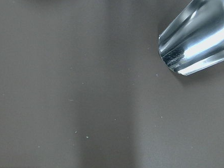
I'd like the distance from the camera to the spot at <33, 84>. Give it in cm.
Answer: 38.5 cm
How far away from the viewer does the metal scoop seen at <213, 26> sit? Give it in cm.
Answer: 31.1 cm
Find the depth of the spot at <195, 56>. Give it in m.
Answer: 0.323 m
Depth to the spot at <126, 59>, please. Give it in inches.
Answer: 14.2 in
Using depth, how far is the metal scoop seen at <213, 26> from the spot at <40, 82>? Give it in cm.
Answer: 27.5 cm
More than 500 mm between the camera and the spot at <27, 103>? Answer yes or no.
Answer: no
